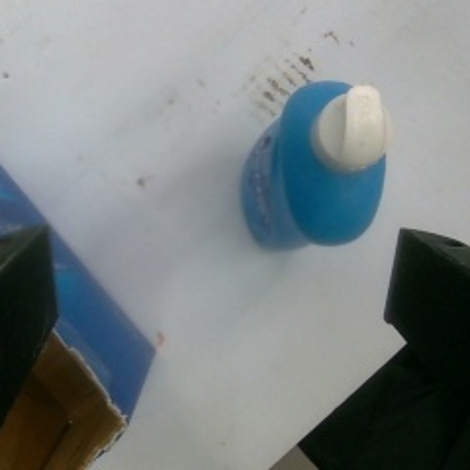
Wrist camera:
### What gripper opening do I need for the white plastic cap at <351, 126> (cm)? Tell me briefly.
The white plastic cap at <351, 126>: about 3.1cm.

